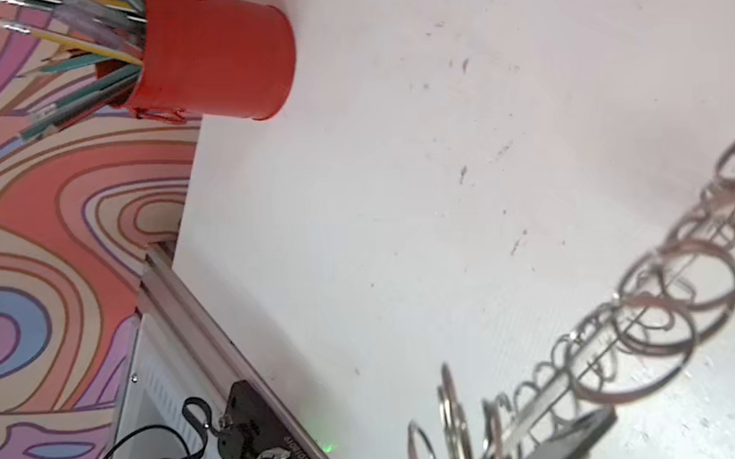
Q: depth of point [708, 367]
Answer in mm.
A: 264 millimeters
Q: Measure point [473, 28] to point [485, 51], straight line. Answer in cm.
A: 1.8 centimeters
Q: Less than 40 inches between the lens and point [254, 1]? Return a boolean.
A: true
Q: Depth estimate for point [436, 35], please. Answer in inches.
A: 15.1 inches
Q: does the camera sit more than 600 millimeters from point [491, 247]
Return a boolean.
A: false
